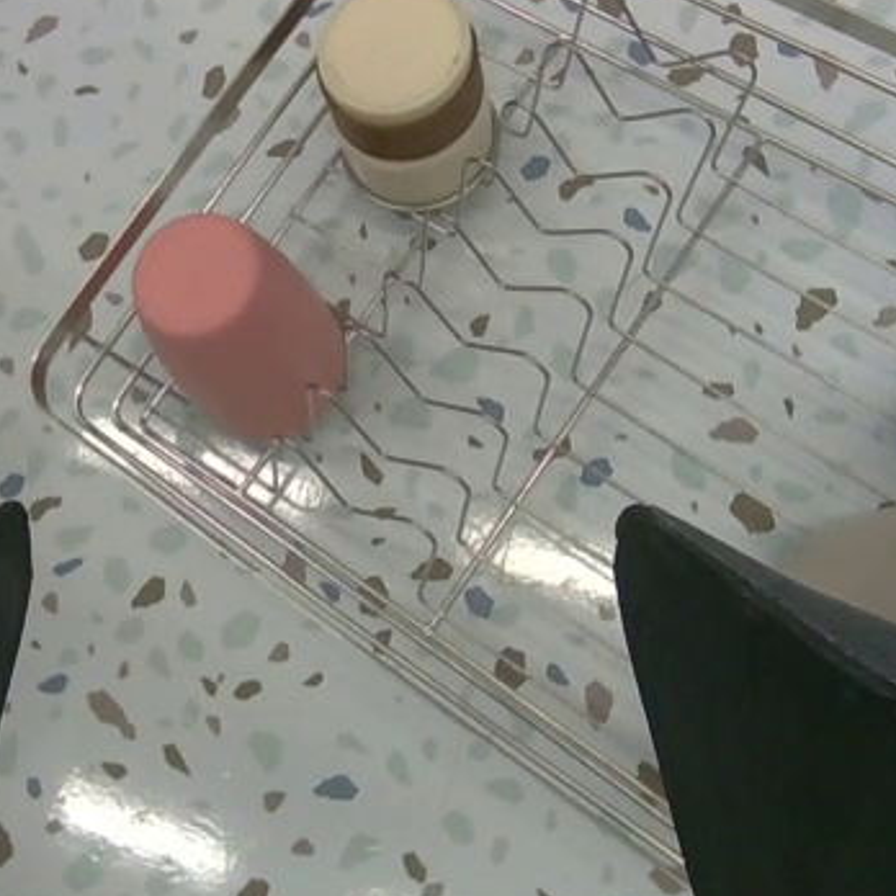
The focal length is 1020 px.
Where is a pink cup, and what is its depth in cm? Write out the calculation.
Pixel: (248, 341)
Edges: (177, 386), (295, 267)
Size in pixels = √((295 - 177)² + (386 - 267)²) = 168 px
True size ≈ 6.8 cm
Depth = focal length × true size / size in pixels = 1020 × 6.8 / 168 = 41.3 cm
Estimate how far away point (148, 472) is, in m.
0.507
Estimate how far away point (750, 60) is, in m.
0.501
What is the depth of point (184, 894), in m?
0.465
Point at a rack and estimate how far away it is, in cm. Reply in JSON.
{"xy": [753, 212], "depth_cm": 48.6}
